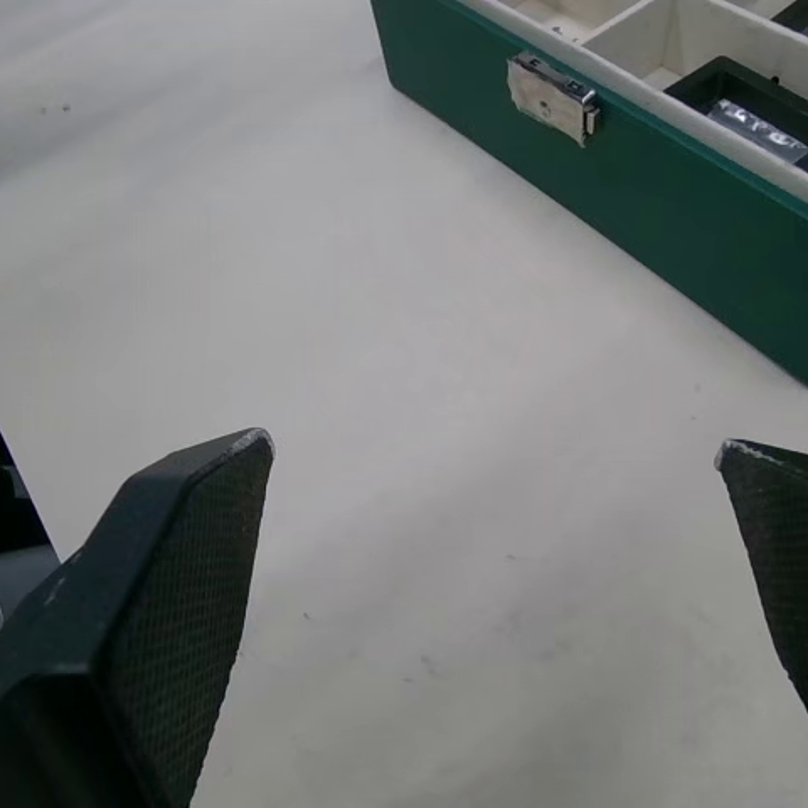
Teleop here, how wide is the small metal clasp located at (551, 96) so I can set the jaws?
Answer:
17 millimetres
